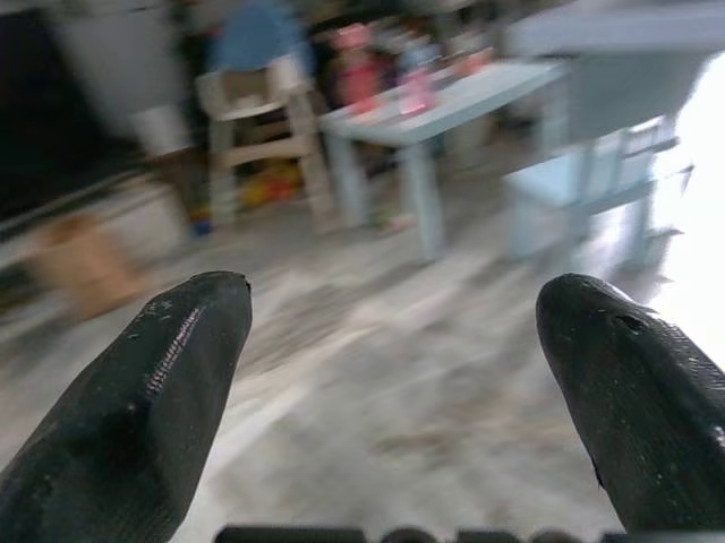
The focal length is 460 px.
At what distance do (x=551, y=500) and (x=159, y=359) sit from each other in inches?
37.72

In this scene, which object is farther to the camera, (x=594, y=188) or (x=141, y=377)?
(x=594, y=188)

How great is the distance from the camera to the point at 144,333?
70 mm

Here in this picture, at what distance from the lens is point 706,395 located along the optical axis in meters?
0.059

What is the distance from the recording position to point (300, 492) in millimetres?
946

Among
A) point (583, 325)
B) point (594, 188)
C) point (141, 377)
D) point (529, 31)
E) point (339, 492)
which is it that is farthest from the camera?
point (594, 188)

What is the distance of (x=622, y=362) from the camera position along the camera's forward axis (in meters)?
0.071

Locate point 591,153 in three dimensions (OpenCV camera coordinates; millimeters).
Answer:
(505, -265, 1031)

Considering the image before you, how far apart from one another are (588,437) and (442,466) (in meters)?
0.929

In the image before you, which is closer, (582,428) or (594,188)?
(582,428)

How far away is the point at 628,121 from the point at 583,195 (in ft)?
0.605

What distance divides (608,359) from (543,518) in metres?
0.910

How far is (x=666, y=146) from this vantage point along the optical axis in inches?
42.75

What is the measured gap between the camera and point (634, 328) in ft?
0.232

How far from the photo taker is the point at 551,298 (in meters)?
0.103

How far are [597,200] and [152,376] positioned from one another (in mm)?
1223

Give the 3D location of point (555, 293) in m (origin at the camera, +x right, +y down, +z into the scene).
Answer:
(0.042, 0.005, 0.102)

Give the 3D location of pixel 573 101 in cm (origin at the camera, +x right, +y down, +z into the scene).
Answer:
(42.2, -34.8, 93.8)

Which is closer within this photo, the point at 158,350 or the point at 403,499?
the point at 158,350

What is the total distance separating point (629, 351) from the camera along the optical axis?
0.230 ft

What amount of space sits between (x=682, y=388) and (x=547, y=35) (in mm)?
837

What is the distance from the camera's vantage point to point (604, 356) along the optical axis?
76 mm

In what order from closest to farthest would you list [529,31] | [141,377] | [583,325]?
[141,377]
[583,325]
[529,31]
